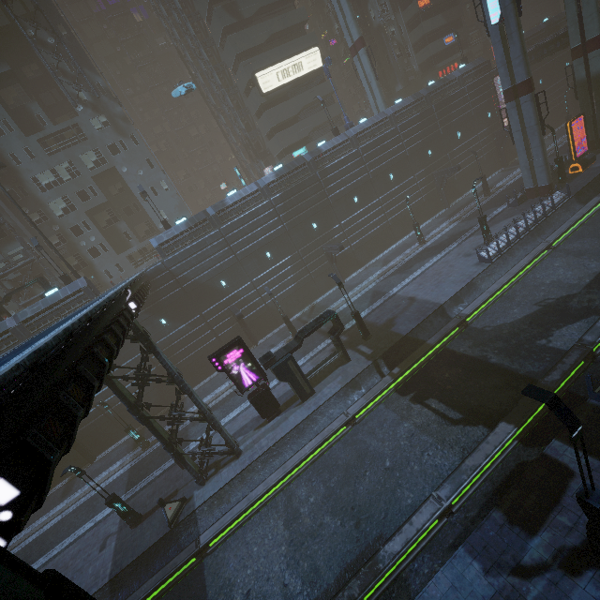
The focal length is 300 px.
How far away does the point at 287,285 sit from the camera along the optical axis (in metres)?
32.4

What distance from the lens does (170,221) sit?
3991 cm

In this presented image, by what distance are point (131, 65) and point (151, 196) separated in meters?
36.9

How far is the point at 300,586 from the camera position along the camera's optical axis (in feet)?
39.5

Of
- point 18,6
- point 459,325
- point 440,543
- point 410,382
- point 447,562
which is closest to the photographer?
point 447,562

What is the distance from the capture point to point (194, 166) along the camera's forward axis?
203ft

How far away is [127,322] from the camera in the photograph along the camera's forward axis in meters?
12.8

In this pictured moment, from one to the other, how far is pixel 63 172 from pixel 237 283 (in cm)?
2530

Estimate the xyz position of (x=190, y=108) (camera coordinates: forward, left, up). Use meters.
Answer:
(60.56, 22.05, 38.70)

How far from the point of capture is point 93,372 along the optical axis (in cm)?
733

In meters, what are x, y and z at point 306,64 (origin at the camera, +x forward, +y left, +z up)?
(40.62, -0.83, 31.93)

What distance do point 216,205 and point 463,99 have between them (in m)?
34.2

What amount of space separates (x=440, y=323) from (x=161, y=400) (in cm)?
2612

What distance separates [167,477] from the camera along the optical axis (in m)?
20.2

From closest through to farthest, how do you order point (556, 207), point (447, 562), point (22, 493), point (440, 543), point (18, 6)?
point (22, 493), point (447, 562), point (440, 543), point (556, 207), point (18, 6)

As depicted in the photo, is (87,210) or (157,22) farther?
(157,22)

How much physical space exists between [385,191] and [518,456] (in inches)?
1203

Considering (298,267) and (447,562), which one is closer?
(447,562)

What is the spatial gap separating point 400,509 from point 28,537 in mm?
27528

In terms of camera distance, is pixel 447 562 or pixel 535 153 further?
pixel 535 153

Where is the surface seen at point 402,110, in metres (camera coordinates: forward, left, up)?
(35.50, -12.15, 22.46)

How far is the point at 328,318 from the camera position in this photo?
20062 millimetres

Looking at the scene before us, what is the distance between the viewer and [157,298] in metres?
27.7
